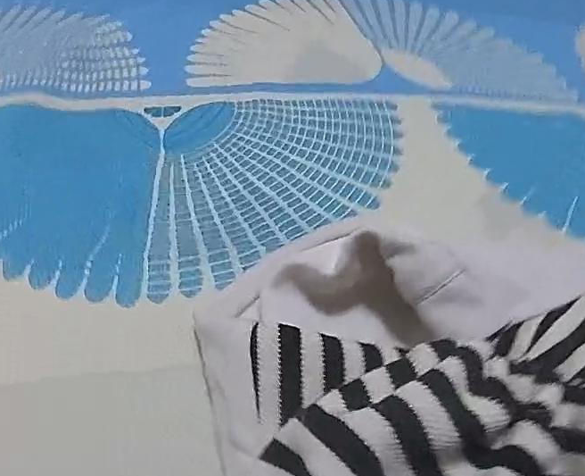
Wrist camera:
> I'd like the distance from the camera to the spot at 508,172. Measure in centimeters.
about 37.4 cm
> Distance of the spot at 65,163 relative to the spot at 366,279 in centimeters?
about 18.2 cm
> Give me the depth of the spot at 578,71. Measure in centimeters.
about 47.9 cm
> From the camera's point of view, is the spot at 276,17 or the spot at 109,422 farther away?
the spot at 276,17
